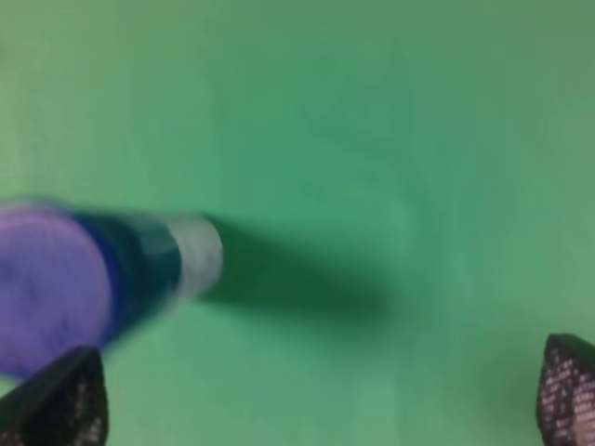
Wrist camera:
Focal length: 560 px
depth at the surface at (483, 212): 33.7 cm.
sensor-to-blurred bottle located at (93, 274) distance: 17.8 cm.
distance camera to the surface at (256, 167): 34.1 cm.
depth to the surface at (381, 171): 33.9 cm.
